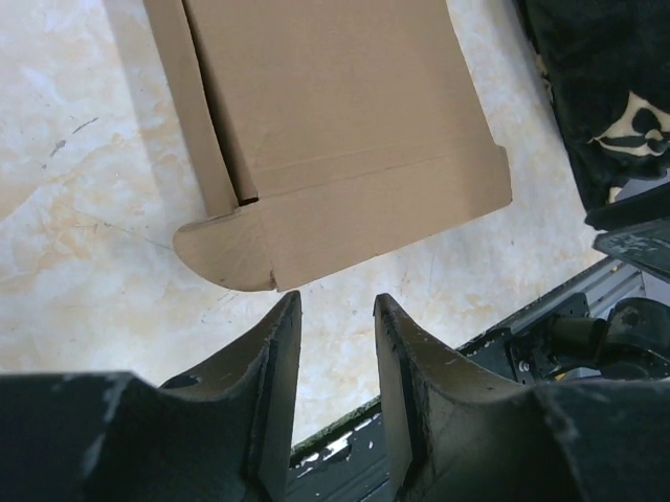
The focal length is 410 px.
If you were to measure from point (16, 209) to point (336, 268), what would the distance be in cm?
20.1

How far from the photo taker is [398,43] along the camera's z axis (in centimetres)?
33.9

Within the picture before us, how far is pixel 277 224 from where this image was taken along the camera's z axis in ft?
0.828

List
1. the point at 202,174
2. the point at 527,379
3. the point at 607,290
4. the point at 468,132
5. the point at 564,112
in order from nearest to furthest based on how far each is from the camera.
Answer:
the point at 202,174, the point at 468,132, the point at 527,379, the point at 564,112, the point at 607,290

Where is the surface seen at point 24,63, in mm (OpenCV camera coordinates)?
(-198, -119, 254)

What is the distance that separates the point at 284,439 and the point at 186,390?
45 mm

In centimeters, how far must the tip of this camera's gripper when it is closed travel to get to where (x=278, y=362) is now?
5.9

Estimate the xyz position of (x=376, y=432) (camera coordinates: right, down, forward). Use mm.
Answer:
(34, 170, 383)

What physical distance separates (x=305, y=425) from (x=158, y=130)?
26.2 centimetres

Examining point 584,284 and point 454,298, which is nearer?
point 454,298

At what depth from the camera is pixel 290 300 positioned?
0.133 m

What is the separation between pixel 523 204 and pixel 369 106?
333 mm

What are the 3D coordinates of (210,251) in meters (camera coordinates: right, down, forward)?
(-0.075, 0.000, 0.238)

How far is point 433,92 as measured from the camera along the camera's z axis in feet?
1.143

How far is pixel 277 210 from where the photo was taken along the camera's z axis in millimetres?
253

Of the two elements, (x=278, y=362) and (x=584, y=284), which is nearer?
(x=278, y=362)

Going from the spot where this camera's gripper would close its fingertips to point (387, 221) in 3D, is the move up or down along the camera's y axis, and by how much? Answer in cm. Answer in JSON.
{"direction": "up", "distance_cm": 4.1}

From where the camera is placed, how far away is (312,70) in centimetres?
29.1

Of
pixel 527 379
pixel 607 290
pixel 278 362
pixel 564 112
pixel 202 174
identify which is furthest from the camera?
pixel 607 290

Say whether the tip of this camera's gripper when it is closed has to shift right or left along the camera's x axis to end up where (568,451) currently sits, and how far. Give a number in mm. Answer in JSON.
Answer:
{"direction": "right", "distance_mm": 16}

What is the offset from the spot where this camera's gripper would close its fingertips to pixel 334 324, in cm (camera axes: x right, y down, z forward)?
(-0.6, 4.7, 22.0)

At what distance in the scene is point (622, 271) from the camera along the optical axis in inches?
27.00

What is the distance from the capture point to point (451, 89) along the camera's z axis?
363 mm

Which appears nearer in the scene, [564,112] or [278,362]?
[278,362]

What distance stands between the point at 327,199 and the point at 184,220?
0.111 meters

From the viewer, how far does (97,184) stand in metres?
0.272

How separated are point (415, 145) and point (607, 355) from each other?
1.114 ft
